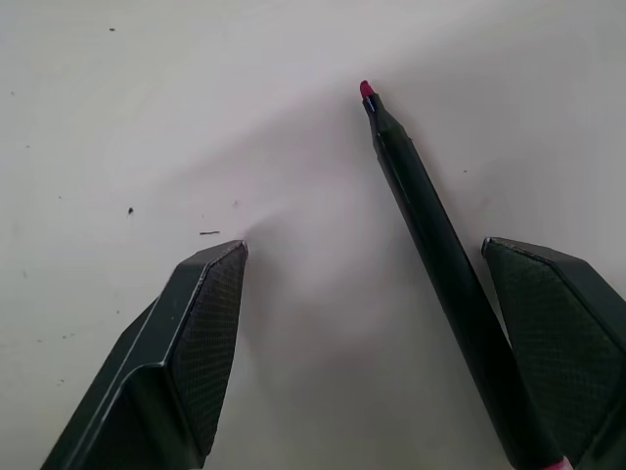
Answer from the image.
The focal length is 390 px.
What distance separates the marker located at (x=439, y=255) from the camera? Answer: About 0.095 metres
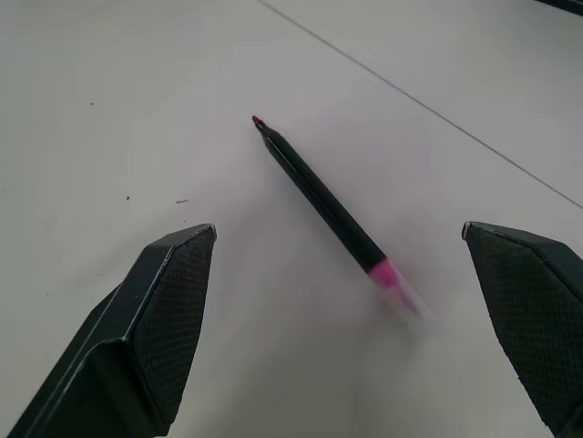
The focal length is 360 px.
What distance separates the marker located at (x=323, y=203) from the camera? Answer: About 0.159 metres
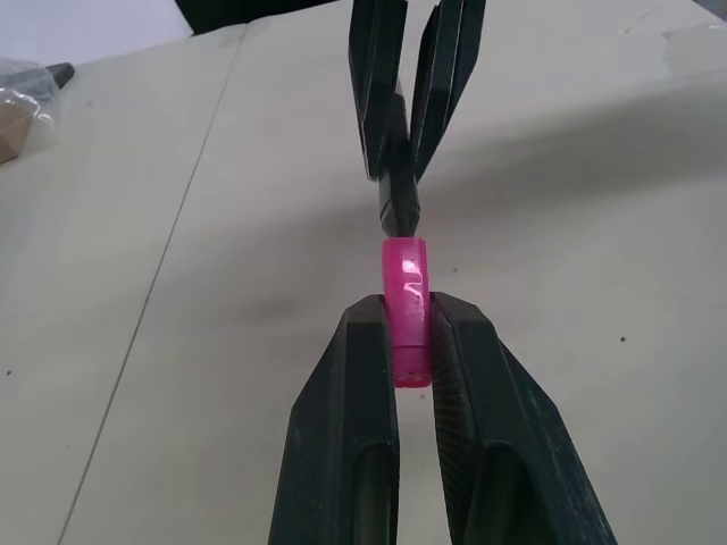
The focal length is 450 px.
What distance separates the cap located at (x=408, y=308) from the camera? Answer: About 0.094 metres
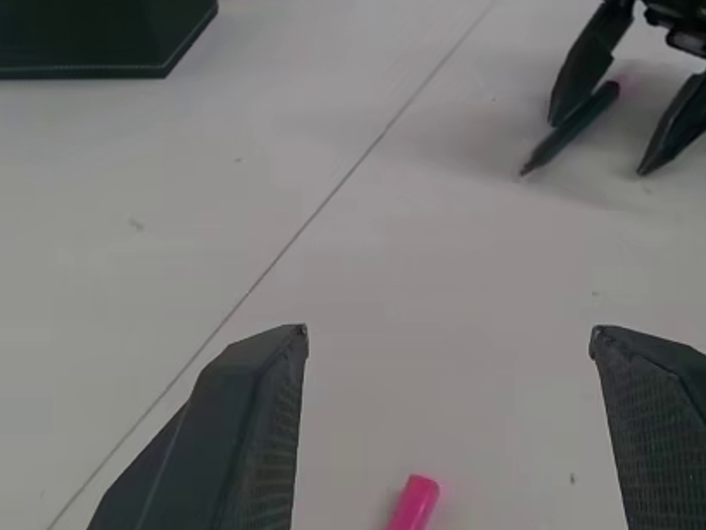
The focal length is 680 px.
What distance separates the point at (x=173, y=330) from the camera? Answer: About 0.292 metres
